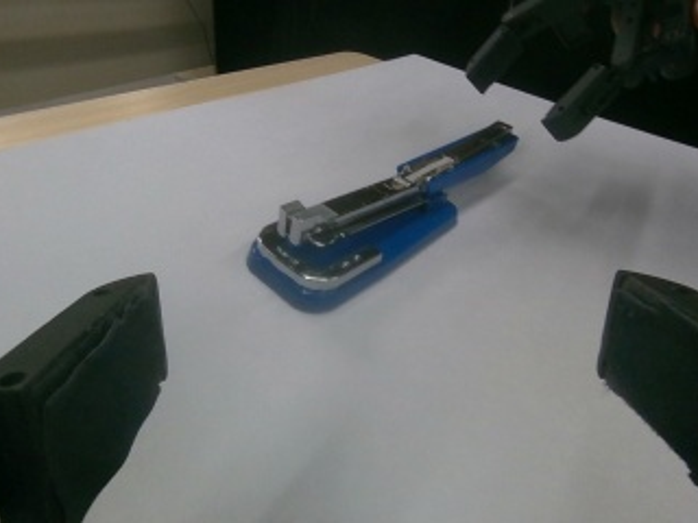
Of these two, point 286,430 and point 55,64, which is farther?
point 55,64

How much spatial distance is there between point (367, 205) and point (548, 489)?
0.491 feet

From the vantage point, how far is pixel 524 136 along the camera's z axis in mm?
446

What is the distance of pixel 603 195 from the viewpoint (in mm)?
371

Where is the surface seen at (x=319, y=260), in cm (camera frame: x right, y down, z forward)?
(-1.4, -0.1, 22.7)

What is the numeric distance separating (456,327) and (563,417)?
0.059 meters

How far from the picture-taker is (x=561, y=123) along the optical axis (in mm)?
266

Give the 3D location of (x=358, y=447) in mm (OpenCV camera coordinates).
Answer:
(3, 69, 175)

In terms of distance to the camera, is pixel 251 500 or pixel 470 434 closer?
pixel 251 500

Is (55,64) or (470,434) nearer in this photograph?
(470,434)

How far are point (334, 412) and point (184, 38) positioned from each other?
1696 mm

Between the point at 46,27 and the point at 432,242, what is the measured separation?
145.4 centimetres

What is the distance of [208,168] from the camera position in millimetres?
317

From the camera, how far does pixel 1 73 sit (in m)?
1.229

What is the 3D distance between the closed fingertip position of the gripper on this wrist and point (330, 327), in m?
0.110

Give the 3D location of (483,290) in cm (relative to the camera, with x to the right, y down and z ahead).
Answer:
(7.2, 1.6, 25.7)

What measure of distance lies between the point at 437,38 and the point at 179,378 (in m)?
0.917

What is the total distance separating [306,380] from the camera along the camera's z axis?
19.5 centimetres

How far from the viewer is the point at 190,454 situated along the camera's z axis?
16.4cm

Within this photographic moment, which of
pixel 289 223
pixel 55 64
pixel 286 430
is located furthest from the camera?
pixel 55 64

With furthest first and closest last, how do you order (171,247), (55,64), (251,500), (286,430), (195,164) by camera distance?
(55,64)
(195,164)
(171,247)
(286,430)
(251,500)

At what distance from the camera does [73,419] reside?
0.207 ft

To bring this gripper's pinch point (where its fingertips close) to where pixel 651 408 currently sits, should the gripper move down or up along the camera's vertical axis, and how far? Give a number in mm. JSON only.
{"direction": "down", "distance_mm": 18}

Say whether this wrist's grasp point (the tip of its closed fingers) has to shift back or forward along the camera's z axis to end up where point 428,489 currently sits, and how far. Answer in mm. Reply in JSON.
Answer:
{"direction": "forward", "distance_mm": 53}

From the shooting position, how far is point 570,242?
0.309 m

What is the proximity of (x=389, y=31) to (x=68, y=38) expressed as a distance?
941 mm

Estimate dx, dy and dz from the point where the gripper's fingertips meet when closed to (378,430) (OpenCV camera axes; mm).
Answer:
(5, 57, 68)
